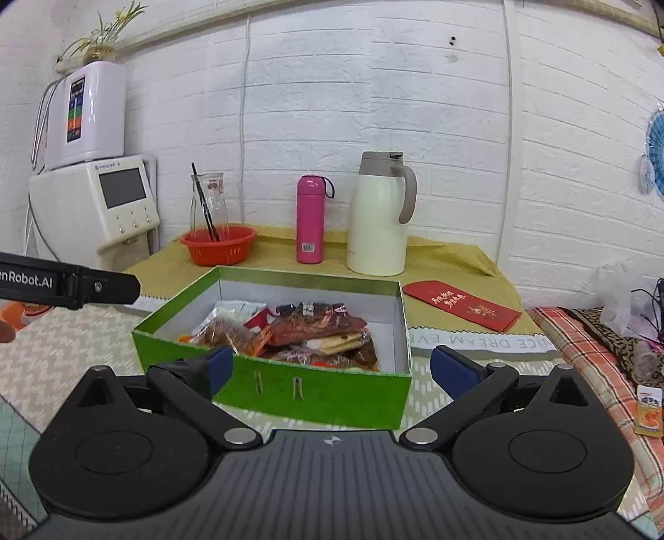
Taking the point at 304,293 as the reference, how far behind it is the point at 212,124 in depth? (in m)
0.267 m
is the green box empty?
No, it has packaged snacks in it.
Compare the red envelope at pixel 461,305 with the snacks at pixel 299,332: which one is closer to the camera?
the snacks
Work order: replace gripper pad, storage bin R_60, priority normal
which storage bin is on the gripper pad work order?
Bin R_60
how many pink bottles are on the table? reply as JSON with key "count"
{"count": 1}
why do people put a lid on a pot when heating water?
Keeps heat in, so it boils faster
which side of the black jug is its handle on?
The jug is cream white; handle's on the right.
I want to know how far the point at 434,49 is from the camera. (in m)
0.572 m
